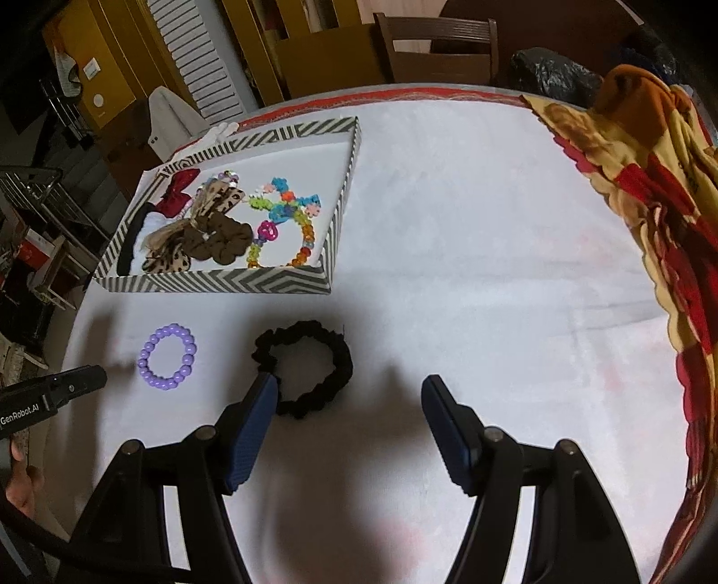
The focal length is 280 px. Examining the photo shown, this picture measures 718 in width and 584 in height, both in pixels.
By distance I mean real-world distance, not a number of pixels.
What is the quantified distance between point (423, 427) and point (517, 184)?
25.0 centimetres

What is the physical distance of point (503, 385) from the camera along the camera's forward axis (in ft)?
0.484

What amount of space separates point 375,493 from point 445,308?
12.7 centimetres

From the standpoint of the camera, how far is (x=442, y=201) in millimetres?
227

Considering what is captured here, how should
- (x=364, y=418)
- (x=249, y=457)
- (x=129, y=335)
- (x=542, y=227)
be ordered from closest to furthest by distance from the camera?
(x=249, y=457)
(x=364, y=418)
(x=542, y=227)
(x=129, y=335)

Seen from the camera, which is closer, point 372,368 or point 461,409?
point 461,409

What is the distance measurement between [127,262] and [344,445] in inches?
11.96

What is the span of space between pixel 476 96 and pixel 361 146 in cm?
28.4

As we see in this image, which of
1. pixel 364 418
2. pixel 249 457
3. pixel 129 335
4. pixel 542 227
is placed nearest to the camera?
pixel 249 457

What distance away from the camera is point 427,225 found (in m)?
0.216

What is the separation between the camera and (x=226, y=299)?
218 mm

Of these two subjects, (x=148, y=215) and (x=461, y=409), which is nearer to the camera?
(x=461, y=409)

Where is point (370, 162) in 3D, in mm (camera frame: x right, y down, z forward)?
(26, -161, 275)

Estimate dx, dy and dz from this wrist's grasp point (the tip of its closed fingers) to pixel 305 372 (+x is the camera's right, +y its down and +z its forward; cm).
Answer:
(-2.8, 0.6, 4.7)

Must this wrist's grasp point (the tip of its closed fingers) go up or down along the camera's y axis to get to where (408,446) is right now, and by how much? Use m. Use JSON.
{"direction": "down", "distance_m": 0.045}

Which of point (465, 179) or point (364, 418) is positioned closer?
point (364, 418)

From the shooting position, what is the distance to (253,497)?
14.1 cm

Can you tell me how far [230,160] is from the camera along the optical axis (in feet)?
1.096

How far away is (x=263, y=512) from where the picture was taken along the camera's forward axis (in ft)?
0.443

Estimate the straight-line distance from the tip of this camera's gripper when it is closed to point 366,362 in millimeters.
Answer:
45

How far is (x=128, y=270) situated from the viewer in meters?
0.242

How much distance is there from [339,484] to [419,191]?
24.8 centimetres

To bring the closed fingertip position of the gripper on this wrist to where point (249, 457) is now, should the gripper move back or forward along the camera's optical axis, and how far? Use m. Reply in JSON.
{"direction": "back", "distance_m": 0.053}

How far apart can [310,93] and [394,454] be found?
1032 millimetres

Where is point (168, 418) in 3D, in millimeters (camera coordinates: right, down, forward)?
(-145, 90, 177)

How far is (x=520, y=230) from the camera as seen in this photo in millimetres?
198

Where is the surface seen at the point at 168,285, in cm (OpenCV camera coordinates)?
(-16.9, -2.1, 22.2)
